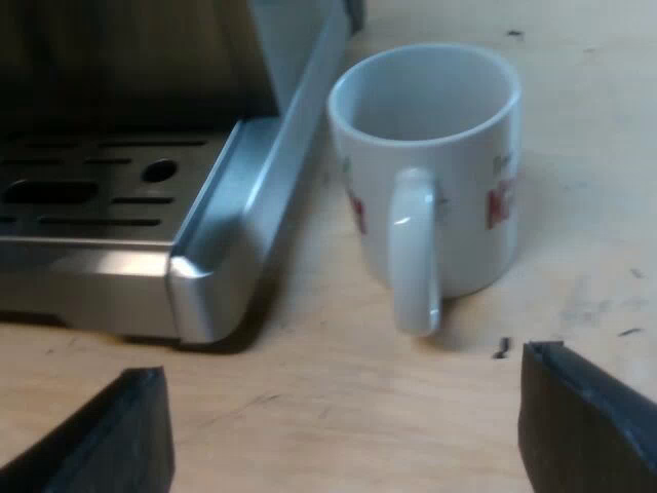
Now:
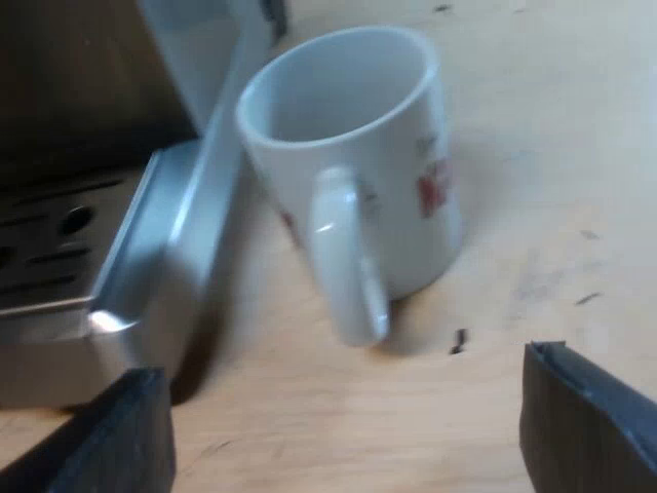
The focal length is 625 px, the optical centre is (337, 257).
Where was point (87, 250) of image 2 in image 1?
[171, 200]
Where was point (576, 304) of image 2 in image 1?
[618, 335]
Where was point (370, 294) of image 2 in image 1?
[429, 289]
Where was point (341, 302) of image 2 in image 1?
[403, 291]
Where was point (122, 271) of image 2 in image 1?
[202, 226]
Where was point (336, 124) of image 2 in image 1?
[417, 126]
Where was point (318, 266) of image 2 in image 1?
[390, 255]
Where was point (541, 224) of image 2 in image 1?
[592, 254]
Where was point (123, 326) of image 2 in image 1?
[199, 274]
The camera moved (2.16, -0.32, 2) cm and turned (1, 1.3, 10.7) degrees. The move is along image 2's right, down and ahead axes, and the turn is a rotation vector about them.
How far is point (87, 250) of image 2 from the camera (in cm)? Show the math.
Match in image 1: (171, 200)
Lens distortion: small
With the camera's turn undone = (171, 200) rotated by (-1, -1.3, -10.7) degrees = (149, 244)
Parallax in x = 149 - 87 = 62 px
Pixels from centre = 149 - 337 = -188 px
Depth = (focal length * move right - pixels from centre * move ahead) / parallax = (625 * 2.16 - (-188) * 2) / 62 = (1350 - (-376)) / 62 = 1726 / 62 = 27.8 cm
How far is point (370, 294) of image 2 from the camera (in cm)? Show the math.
Match in image 1: (429, 289)
Lens distortion: small
With the camera's turn undone = (429, 289) rotated by (-1, -1.3, -10.7) degrees = (420, 283)
Parallax in x = 420 - 370 = 50 px
Pixels from centre = 420 - 337 = 83 px
Depth = (focal length * move right - pixels from centre * move ahead) / parallax = (625 * 2.16 - 83 * 2) / 50 = (1350 - 166) / 50 = 1184 / 50 = 23.7 cm
